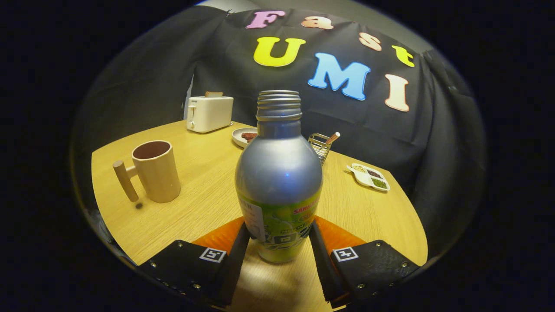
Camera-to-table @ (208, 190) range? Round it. 25 cm.
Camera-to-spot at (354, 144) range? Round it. Roughly 69 cm from the viewpoint.
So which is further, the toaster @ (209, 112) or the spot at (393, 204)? The toaster @ (209, 112).
